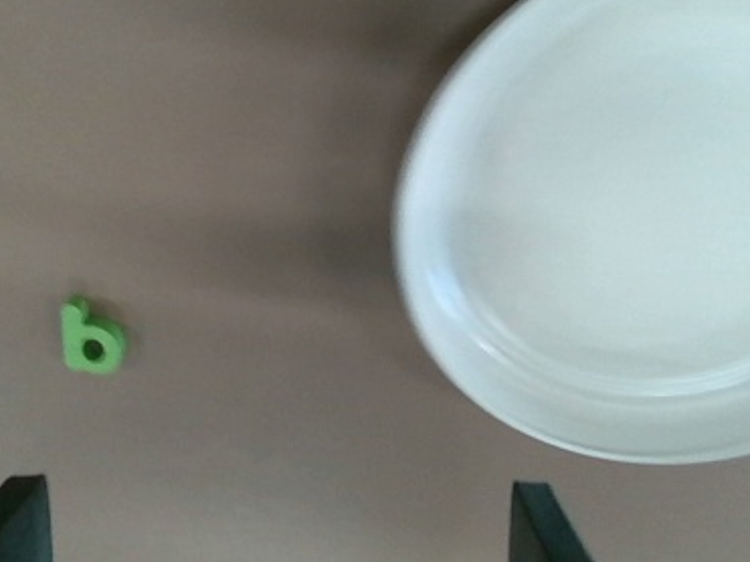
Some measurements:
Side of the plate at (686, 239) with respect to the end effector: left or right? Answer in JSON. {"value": "right"}
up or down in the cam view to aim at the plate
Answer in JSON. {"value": "up"}
